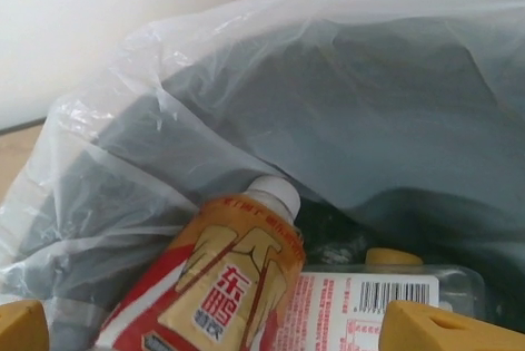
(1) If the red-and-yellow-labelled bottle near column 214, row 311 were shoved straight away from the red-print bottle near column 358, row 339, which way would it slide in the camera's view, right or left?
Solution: Left
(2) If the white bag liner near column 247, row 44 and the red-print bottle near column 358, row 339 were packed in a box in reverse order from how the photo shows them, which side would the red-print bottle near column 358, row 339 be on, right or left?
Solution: Left
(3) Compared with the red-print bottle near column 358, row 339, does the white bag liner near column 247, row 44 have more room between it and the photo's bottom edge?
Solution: Yes
